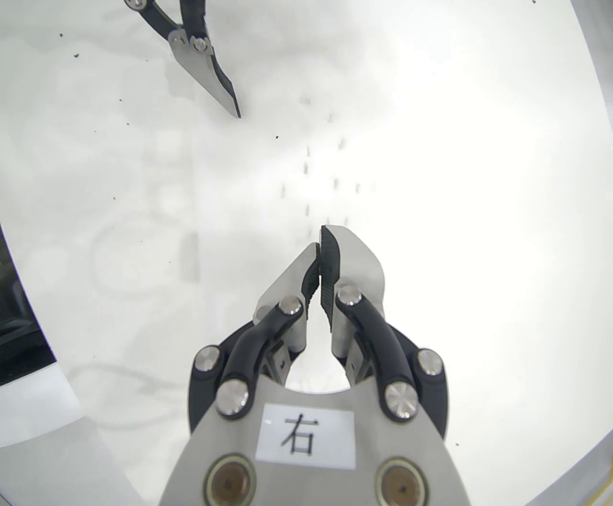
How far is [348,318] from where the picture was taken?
70 mm

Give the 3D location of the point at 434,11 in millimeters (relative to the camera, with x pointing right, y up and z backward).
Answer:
(102, 194, -177)

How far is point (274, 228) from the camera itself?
0.17 m

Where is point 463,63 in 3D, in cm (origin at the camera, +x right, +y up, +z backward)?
(12.8, 15.0, -18.3)

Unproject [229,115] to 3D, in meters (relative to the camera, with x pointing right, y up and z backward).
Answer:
(-0.059, 0.089, -0.158)

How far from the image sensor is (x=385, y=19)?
0.561ft

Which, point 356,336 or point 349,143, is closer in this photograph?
point 356,336

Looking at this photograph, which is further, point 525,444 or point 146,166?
point 525,444

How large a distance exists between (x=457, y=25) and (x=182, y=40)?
22.0 centimetres

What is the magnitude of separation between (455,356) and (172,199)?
264 millimetres

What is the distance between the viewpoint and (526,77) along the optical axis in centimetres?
19.3

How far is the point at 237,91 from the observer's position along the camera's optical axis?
158mm

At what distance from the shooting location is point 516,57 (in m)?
0.19

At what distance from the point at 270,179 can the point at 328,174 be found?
0.142ft

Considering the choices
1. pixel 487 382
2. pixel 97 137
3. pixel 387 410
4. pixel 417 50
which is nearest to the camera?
pixel 387 410

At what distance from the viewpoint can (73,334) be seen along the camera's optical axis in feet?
0.49

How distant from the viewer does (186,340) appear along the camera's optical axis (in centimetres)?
16.1

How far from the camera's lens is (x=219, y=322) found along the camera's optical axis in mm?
163

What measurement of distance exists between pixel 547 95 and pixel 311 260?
0.935 ft

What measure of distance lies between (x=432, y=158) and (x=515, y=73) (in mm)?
124

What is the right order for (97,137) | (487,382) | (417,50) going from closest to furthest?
(97,137) < (417,50) < (487,382)

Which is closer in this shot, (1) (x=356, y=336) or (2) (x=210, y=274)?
(1) (x=356, y=336)

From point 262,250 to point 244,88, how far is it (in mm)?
117
